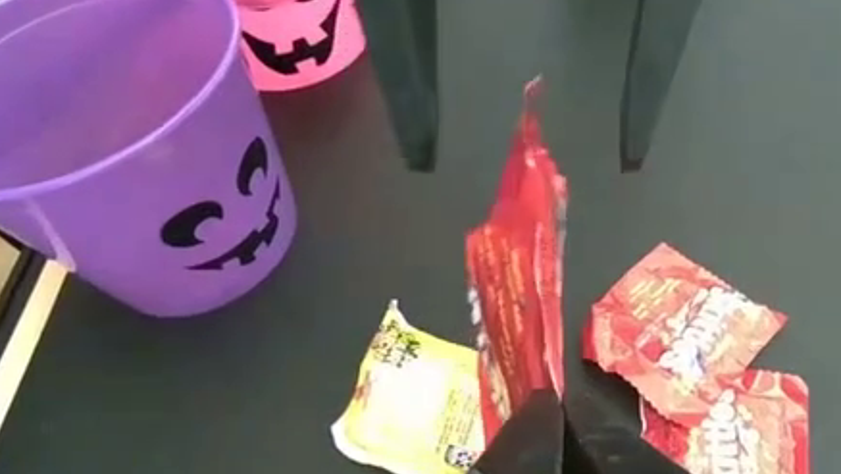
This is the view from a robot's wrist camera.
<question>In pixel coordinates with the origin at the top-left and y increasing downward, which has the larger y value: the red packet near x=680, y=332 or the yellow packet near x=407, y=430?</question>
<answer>The yellow packet.</answer>
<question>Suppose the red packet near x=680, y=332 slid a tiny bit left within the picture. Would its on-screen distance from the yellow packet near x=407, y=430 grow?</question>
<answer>No.</answer>
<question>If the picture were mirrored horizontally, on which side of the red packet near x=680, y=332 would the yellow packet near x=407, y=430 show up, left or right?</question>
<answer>Right.</answer>
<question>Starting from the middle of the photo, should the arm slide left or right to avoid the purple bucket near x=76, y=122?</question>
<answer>Right.</answer>
